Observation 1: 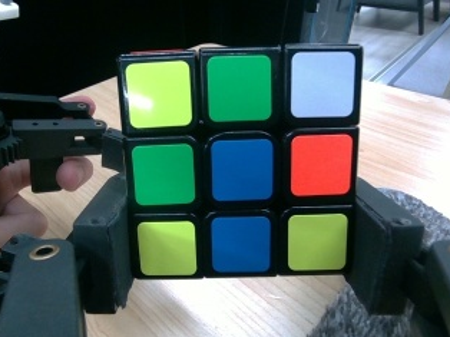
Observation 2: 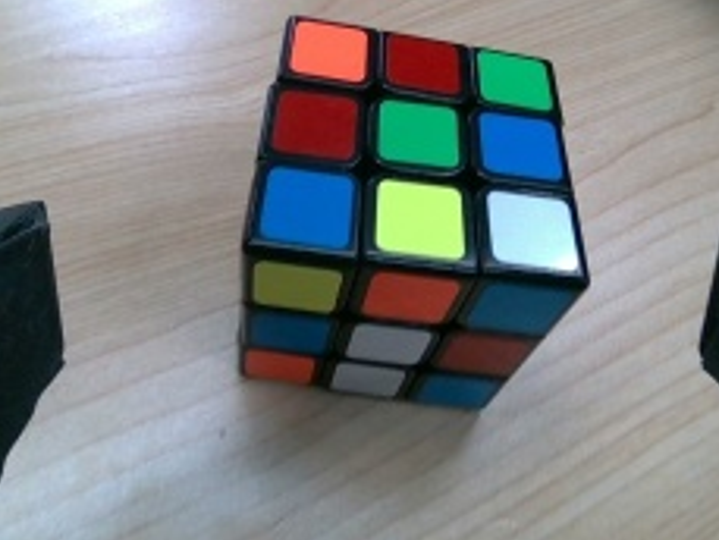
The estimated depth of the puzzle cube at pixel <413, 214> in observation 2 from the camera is 4.1in.
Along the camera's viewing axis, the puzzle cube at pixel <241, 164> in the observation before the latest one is 3.0in out.
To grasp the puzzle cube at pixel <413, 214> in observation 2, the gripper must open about 1.9in.
